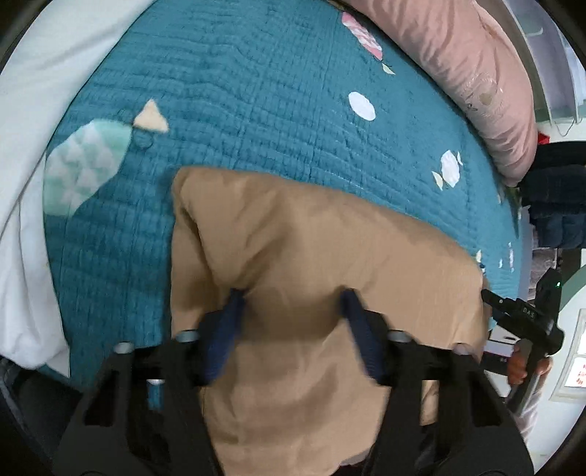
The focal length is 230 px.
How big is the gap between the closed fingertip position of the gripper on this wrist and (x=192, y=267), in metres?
0.072

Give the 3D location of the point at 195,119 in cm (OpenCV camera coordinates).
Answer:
(-9.0, -10.6, 16.5)

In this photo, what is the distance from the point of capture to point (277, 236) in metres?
0.120

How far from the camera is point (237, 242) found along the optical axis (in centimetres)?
12.4

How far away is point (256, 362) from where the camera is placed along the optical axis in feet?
0.360

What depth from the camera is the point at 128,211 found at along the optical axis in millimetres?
140

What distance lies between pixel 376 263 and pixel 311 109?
0.597 feet

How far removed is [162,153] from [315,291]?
0.526 feet

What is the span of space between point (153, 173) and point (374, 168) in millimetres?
246

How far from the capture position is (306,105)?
0.708ft

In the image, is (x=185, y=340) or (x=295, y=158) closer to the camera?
(x=185, y=340)

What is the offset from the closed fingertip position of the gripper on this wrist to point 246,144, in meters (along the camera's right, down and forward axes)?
(-0.045, -0.121, 0.060)

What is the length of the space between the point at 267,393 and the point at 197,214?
0.114m

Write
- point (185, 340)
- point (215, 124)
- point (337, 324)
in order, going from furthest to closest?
1. point (215, 124)
2. point (337, 324)
3. point (185, 340)

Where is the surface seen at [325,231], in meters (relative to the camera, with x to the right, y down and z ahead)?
(0.017, -0.004, 0.124)

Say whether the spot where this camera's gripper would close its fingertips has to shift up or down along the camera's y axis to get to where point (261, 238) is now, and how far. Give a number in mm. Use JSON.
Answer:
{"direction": "up", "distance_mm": 34}

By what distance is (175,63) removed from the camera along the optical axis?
14.8 cm

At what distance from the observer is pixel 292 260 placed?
0.383 ft

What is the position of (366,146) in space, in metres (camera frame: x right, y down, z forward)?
(0.088, -0.115, 0.255)

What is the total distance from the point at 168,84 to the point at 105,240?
15.1 cm

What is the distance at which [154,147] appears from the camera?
149 mm

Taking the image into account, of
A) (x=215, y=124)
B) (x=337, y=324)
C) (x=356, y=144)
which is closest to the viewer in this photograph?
(x=337, y=324)

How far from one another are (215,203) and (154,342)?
13.1 cm

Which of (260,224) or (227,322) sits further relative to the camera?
(260,224)

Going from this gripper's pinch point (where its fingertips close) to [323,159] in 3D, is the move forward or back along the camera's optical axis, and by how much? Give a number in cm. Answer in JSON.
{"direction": "forward", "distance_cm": 9.9}

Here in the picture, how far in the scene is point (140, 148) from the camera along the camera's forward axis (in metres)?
0.143

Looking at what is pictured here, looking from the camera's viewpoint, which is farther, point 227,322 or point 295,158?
point 295,158
